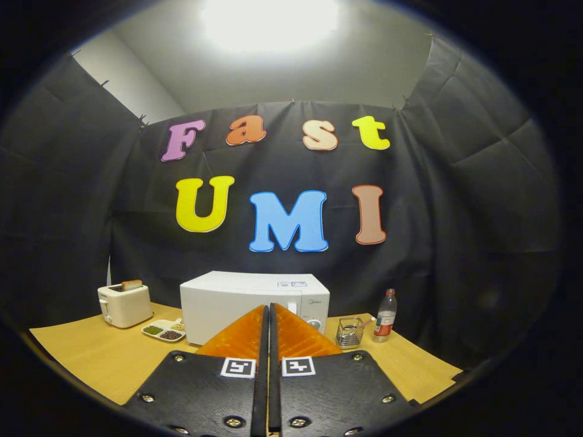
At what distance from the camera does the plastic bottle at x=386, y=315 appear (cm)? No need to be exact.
47 centimetres
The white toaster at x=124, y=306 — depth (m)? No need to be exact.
0.42 metres
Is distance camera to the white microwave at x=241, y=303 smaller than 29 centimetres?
no
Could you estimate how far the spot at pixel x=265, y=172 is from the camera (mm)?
885 millimetres
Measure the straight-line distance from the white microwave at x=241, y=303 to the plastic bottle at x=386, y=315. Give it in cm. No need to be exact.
41 centimetres
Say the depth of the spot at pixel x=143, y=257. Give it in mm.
780 millimetres
